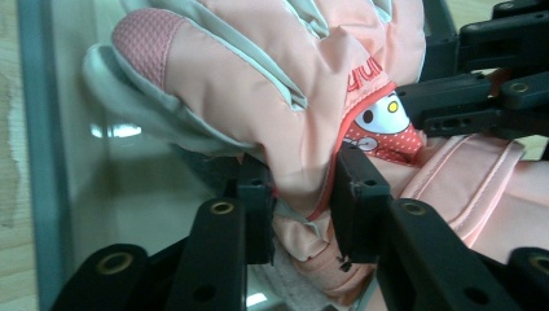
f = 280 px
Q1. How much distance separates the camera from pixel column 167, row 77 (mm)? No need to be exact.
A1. 69 millimeters.

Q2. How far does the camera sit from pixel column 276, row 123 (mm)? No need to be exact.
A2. 74 millimeters.

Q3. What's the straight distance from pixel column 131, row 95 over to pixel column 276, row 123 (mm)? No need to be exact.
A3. 40 millimeters.

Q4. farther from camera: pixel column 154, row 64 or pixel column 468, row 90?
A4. Pixel column 468, row 90.

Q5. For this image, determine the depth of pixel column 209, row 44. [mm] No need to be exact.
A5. 70 millimeters.

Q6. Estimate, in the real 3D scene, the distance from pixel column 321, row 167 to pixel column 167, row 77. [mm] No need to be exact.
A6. 48 millimeters.

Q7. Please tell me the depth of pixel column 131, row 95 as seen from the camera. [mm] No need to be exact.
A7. 75 millimeters.

